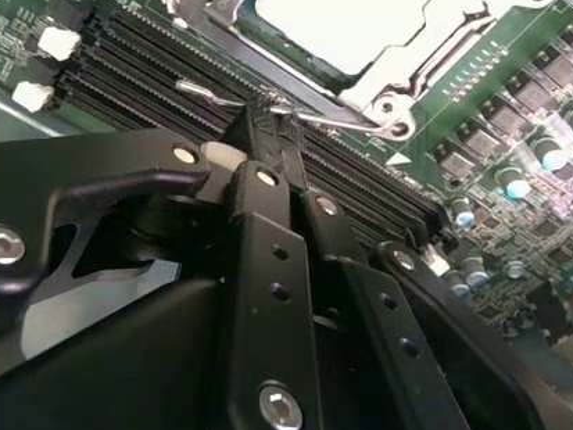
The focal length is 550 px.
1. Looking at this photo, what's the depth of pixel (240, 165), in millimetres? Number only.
122
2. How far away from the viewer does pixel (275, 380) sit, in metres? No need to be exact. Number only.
0.07
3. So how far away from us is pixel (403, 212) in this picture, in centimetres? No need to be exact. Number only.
21
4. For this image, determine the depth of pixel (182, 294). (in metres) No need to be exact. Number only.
0.08
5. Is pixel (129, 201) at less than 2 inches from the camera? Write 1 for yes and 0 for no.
0
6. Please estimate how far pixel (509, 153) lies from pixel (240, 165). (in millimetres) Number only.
113
